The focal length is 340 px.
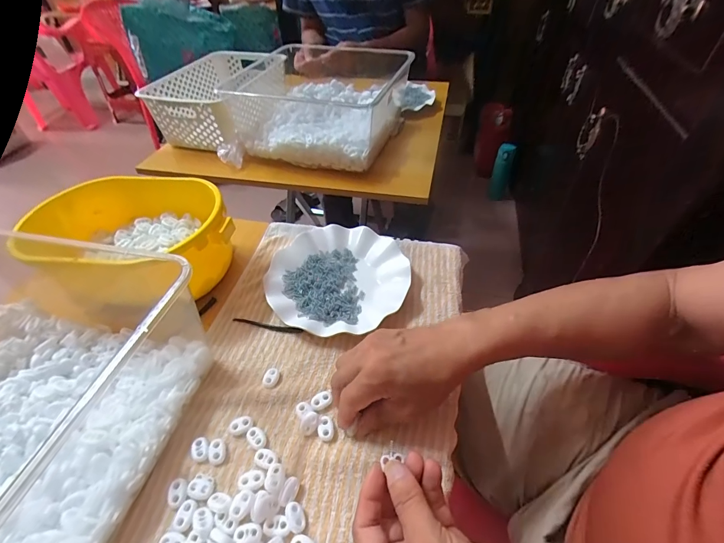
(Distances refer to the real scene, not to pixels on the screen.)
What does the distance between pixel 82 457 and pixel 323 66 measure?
1077mm

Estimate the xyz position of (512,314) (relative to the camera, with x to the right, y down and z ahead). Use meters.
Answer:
(0.138, 0.040, 0.315)

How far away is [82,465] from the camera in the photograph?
290 millimetres

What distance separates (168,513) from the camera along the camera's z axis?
29.4 centimetres

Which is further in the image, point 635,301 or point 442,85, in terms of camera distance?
point 442,85

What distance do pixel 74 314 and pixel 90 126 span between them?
7.917 ft

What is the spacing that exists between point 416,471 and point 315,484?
9.8 centimetres

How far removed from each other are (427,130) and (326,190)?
0.34m

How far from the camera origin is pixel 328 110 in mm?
742

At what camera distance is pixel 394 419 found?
0.31m

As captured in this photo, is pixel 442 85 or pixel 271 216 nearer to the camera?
pixel 442 85

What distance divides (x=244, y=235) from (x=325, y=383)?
0.29m

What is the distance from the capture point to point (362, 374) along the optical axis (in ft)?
0.93

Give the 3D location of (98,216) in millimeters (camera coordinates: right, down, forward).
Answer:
(-376, -78, 493)

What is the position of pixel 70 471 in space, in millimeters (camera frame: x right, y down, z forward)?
(-243, 167, 288)

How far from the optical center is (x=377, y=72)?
3.507ft

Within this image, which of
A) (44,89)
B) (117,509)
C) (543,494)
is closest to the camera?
(117,509)

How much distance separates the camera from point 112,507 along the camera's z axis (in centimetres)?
27.2

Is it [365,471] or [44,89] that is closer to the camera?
[365,471]

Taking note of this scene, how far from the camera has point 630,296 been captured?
32.2cm

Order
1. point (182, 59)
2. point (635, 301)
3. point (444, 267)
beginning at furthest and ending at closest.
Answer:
point (182, 59) → point (444, 267) → point (635, 301)

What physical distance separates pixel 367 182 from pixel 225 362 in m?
0.41

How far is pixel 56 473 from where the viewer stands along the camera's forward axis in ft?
0.94
